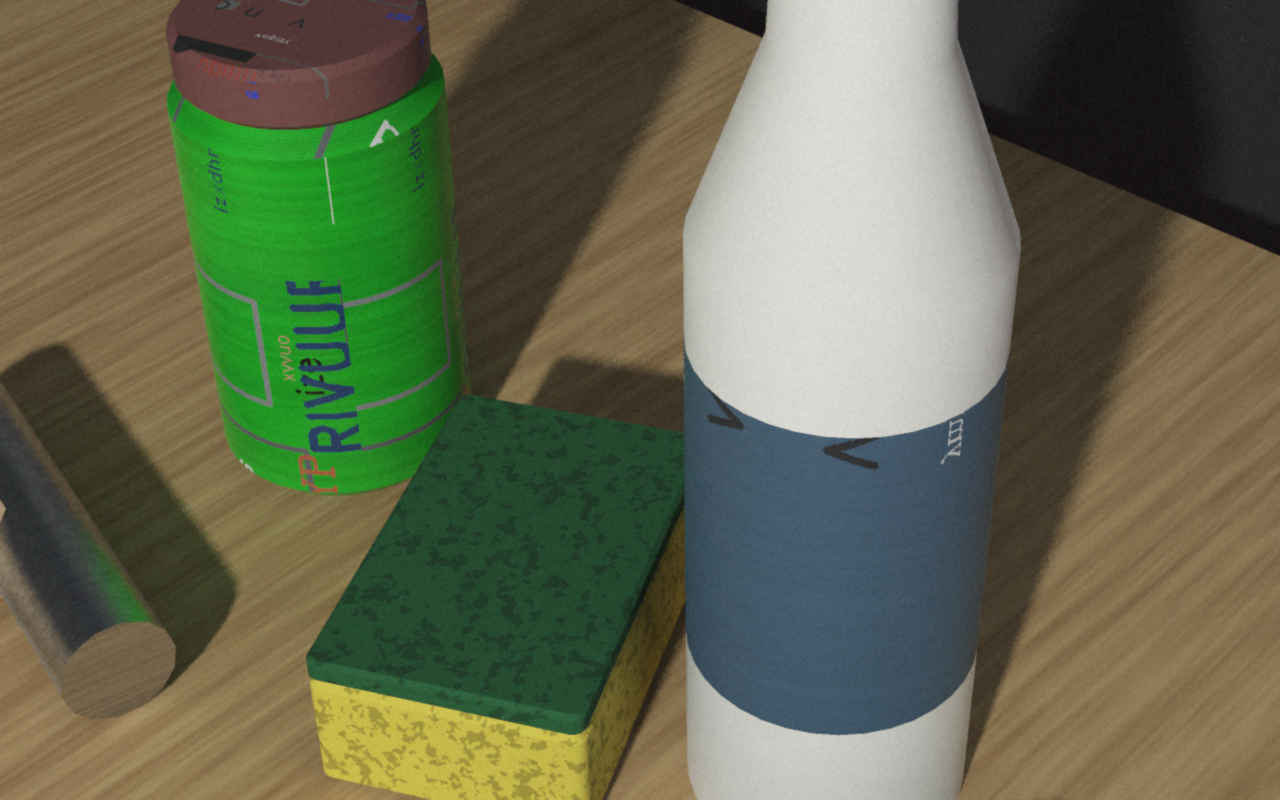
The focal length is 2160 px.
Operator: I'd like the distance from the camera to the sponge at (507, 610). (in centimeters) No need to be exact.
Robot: 46
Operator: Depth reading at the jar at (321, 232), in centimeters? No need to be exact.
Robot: 49
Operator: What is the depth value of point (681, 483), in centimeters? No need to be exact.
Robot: 49
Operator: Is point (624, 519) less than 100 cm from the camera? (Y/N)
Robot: Y.
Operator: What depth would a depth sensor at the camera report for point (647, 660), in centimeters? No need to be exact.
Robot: 48
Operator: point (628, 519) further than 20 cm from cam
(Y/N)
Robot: Y.
